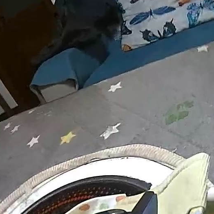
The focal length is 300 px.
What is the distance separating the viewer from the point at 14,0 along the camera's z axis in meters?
2.31

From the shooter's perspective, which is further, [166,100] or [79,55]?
[79,55]

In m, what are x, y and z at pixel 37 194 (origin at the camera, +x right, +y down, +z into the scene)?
(-0.082, 0.096, 0.328)

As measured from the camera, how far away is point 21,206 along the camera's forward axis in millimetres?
327

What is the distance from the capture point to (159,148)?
0.902 ft

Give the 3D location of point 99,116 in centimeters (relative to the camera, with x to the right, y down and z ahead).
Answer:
(-1.0, 1.2, 39.8)

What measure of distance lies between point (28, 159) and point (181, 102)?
8.83 inches

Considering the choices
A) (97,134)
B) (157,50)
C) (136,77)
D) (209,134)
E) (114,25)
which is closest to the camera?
(209,134)

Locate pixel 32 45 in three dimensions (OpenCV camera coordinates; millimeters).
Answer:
(-640, -506, 2468)

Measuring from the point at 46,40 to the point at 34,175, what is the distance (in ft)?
7.10

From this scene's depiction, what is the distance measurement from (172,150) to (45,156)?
0.19m

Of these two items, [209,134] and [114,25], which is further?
[114,25]

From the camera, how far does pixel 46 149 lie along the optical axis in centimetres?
40.2

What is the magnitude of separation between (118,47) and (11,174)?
145.6cm

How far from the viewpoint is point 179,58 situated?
419mm

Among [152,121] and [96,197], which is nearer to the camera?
[96,197]

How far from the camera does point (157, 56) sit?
4.579 ft

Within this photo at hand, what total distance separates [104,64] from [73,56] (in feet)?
0.81

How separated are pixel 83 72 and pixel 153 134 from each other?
122.0 cm

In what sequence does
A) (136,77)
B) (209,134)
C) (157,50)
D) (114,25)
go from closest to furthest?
(209,134), (136,77), (157,50), (114,25)

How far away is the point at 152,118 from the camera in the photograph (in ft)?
1.06

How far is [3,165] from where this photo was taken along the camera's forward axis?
44.4cm

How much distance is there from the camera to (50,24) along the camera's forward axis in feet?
7.57
